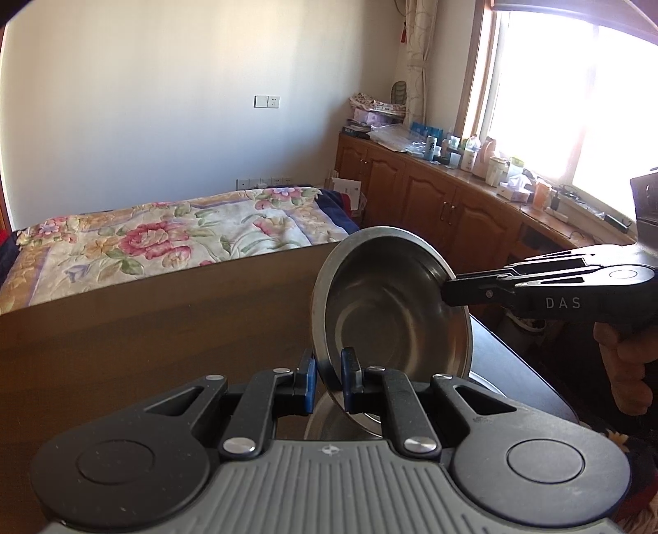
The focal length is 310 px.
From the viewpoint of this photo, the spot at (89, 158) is 1.34 meters away.
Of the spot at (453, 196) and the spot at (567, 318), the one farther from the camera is the spot at (453, 196).
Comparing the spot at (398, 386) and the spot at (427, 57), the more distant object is the spot at (427, 57).
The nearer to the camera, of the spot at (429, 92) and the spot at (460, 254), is the spot at (460, 254).
